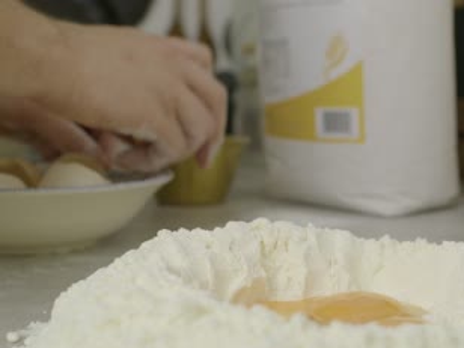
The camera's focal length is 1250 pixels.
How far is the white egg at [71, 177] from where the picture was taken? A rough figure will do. About 93 cm
